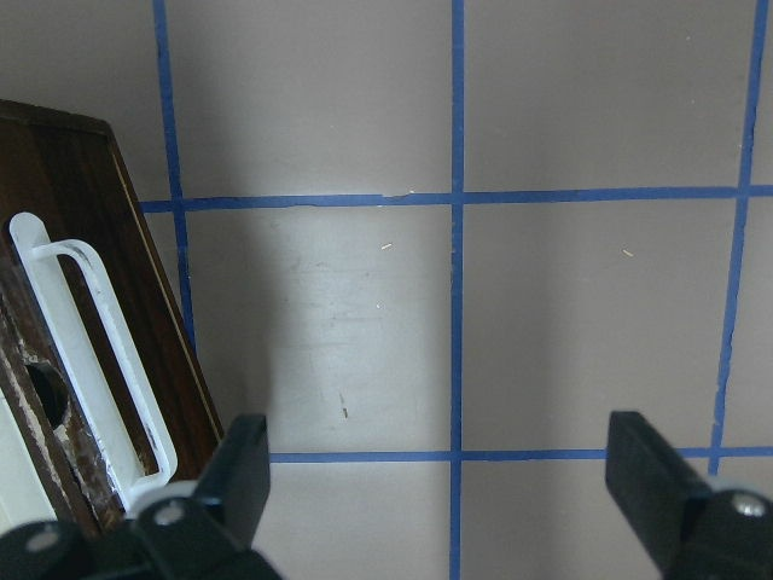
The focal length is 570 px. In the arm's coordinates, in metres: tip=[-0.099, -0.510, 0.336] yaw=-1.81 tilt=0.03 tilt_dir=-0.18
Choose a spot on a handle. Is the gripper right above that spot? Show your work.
Handle: pixel (39, 253)
Spot straight below the gripper: (418, 265)
Offset right in the image ≈ -0.218 m
Offset up in the image ≈ 0.033 m
Image right, in the arm's axes = (cos(yaw), sin(yaw)) = (cos(-1.81), sin(-1.81)) = (-0.237, -0.972)
Image up, in the arm's axes = (-sin(yaw), cos(yaw)) = (0.972, -0.237)
Move = offset right * image right + offset up * image up = -0.218 * (-0.237, -0.972) + 0.033 * (0.972, -0.237) = (0.084, 0.204) m
Goal = tip + move = (-0.099, -0.510) + (0.084, 0.204) = (-0.015, -0.306) m
Length of the move = sqrt(0.084^2 + 0.204^2) = 0.221 m
Lined up (within 0.02 m)? 0.221 >= 0.02, so no
